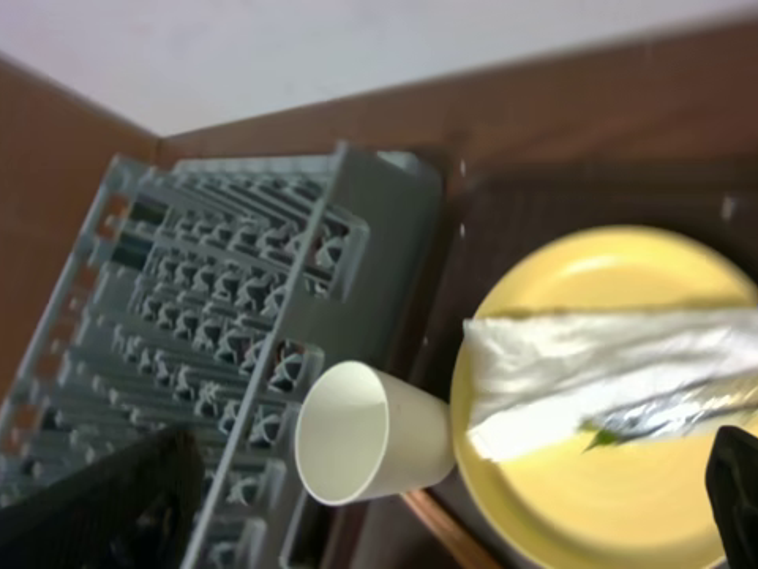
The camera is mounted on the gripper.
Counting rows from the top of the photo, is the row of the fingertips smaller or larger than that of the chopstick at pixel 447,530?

smaller

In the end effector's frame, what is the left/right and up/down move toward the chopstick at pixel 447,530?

0.002m to the left, 0.199m down

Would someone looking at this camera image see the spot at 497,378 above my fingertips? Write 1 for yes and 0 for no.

1

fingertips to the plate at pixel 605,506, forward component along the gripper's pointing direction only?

0.124m

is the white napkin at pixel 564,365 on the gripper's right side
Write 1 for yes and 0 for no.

1

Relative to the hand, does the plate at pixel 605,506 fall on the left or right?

right

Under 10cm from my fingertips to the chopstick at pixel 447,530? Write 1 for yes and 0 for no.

0

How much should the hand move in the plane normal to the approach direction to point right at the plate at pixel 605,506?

0.082m to the right, 0.148m down

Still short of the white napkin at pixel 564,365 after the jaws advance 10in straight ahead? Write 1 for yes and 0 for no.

0

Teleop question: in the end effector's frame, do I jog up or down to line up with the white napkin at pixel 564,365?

down

